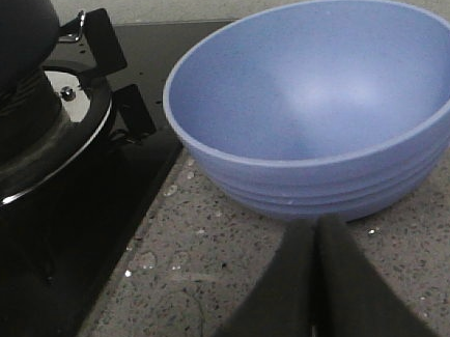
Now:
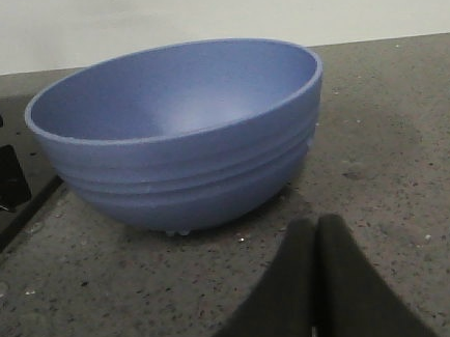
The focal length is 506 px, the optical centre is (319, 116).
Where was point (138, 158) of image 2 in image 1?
[284, 180]
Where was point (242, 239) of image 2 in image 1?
[371, 231]
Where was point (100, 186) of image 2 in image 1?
[243, 193]
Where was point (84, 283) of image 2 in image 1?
[224, 264]
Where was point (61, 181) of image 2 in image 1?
hidden
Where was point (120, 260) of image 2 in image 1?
[255, 241]
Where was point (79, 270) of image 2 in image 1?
[217, 247]
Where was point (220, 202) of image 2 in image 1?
[358, 213]
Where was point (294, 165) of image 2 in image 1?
[433, 168]
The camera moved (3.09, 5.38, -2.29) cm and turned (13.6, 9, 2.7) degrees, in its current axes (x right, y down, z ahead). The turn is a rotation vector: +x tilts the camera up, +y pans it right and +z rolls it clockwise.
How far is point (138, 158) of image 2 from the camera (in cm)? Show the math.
In image 1: (284, 180)
Lens distortion: small
Without the rotation = (284, 180) rotated by (-13.6, -9, -2.7) degrees = (204, 315)
Parallax in y = 315 - 158 = 157 px
Pixels from centre = 315 - 116 = 199 px
Depth = (focal length × move down - pixels from centre × move ahead) / parallax = (506 × 5.38 - 199 × (-2.29)) / 157 = (2722.28 - (-455.71)) / 157 = 3177.99 / 157 = 20.2 cm
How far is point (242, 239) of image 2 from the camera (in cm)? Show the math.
In image 1: (371, 231)
Lens distortion: small
Without the rotation = (371, 231) rotated by (-13.6, -9, -2.7) degrees = (301, 365)
Parallax in y = 365 - 239 = 126 px
Pixels from centre = 365 - 116 = 249 px
Depth = (focal length × move down - pixels from centre × move ahead) / parallax = (506 × 5.38 - 249 × (-2.29)) / 126 = (2722.28 - (-570.21)) / 126 = 3292.49 / 126 = 26.1 cm
